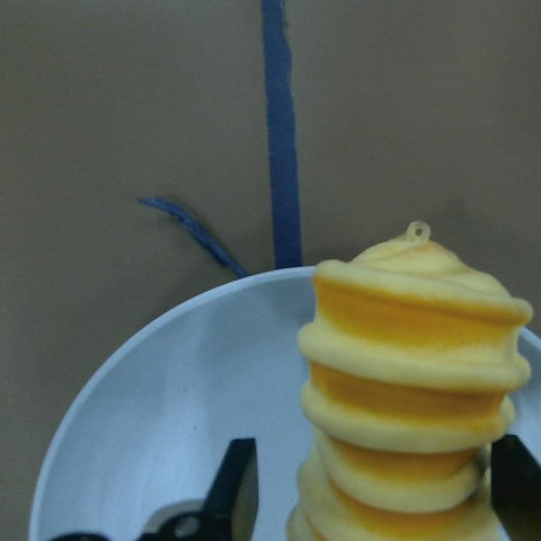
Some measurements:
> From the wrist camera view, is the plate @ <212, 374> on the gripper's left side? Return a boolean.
True
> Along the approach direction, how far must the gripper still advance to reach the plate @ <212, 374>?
Approximately 2.8 cm.
